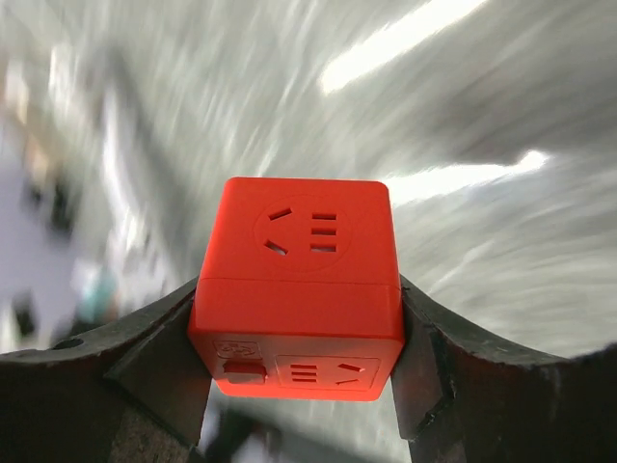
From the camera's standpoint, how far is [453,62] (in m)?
0.165

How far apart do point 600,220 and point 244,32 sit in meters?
0.212

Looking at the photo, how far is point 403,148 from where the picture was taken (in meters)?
0.203

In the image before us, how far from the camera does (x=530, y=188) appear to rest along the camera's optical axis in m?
0.174

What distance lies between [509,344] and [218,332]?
0.227 ft

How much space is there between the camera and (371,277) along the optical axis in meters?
0.108

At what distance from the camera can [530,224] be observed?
18.3 cm

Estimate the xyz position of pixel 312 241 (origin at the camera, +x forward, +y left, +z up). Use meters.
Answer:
(0.114, 0.001, -0.004)

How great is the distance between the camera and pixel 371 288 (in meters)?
0.106

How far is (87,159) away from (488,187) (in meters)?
0.492

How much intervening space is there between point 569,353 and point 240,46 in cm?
26.2

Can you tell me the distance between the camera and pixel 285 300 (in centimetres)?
10.3

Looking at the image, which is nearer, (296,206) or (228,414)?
(296,206)

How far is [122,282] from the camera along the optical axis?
594 mm

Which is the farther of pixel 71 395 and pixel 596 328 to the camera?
pixel 596 328

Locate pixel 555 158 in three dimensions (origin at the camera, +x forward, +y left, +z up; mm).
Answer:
(161, -103, 30)

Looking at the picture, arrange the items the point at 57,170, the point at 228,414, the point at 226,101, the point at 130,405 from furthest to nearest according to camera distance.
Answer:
the point at 228,414 > the point at 57,170 > the point at 226,101 > the point at 130,405

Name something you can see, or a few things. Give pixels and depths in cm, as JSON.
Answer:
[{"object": "red cube socket", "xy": [297, 289], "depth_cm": 10.5}]
